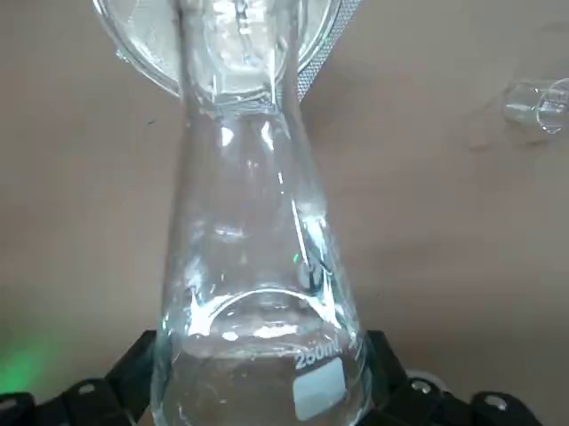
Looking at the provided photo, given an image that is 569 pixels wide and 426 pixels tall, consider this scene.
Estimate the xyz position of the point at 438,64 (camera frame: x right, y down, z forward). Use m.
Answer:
(0.165, -0.162, 0.368)

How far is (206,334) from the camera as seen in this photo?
7.12 inches

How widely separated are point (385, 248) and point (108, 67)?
38.3 centimetres

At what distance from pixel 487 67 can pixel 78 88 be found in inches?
17.20

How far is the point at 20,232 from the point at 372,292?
457 millimetres

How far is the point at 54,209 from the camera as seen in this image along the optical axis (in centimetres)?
40.6

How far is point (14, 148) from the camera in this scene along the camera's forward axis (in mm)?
376

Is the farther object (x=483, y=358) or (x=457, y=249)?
(x=483, y=358)

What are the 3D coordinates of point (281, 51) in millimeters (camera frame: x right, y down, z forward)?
(-3, -117, 245)

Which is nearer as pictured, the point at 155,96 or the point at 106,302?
the point at 155,96

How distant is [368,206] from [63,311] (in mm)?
431

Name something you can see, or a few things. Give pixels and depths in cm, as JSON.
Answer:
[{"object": "smooth conical flask", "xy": [259, 265], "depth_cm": 26.9}]

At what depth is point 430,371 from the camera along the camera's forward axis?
55.1cm

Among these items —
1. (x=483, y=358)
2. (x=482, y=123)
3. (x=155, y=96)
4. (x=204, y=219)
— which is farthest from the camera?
(x=483, y=358)

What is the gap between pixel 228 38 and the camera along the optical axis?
0.23 metres

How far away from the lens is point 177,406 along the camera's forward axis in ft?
0.44

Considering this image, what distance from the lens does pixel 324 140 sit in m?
0.39

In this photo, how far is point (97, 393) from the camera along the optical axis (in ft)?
0.32
